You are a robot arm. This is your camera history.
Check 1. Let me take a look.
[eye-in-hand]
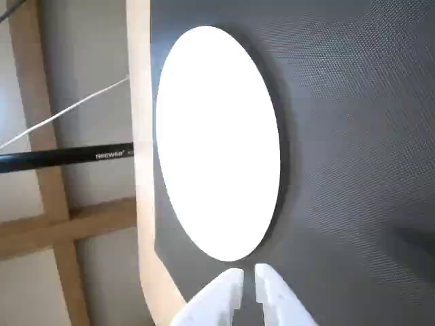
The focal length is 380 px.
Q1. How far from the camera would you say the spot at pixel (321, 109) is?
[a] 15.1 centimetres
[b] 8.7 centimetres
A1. a

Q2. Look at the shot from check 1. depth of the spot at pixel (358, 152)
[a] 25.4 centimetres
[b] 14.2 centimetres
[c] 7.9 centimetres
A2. b

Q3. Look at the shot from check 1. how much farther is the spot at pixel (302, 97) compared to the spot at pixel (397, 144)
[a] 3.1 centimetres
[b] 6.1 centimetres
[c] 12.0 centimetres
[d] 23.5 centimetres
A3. a

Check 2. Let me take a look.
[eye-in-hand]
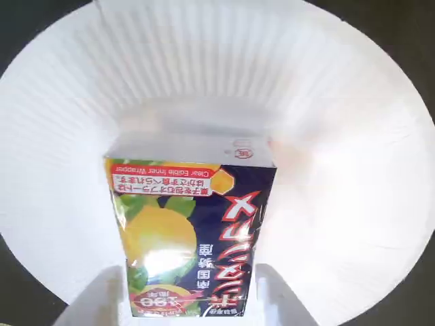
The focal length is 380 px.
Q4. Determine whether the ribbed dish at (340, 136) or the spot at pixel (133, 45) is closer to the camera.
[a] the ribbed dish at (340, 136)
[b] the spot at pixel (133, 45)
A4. b

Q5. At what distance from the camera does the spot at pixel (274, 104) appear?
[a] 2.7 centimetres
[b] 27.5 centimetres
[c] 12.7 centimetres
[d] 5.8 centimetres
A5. c

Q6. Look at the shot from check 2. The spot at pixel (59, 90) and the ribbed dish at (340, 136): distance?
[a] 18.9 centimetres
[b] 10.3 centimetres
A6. b

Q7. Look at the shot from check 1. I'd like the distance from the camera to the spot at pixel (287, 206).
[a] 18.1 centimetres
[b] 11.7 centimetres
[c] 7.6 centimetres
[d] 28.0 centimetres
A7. a

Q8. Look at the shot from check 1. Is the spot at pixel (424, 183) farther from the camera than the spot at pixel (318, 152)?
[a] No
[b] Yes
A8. a

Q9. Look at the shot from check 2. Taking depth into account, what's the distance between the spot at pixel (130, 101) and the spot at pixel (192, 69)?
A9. 2.5 centimetres

